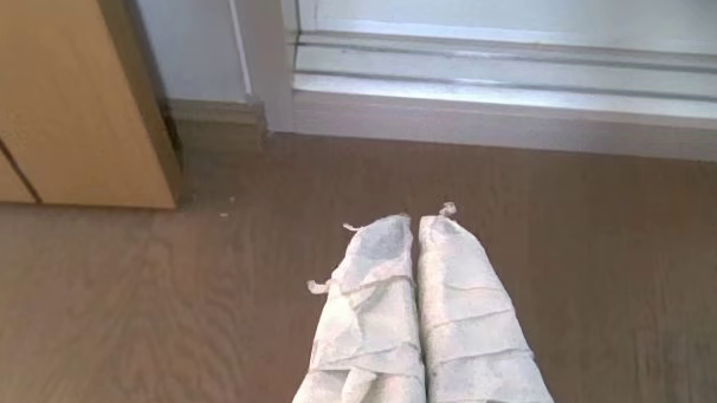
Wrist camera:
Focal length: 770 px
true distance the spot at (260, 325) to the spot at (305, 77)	29.6 cm
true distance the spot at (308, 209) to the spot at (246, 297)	12.9 cm
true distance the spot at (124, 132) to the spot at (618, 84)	55.0 cm
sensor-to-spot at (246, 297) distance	82.7 cm
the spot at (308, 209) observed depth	89.1 cm
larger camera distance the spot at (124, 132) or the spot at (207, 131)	The spot at (207, 131)
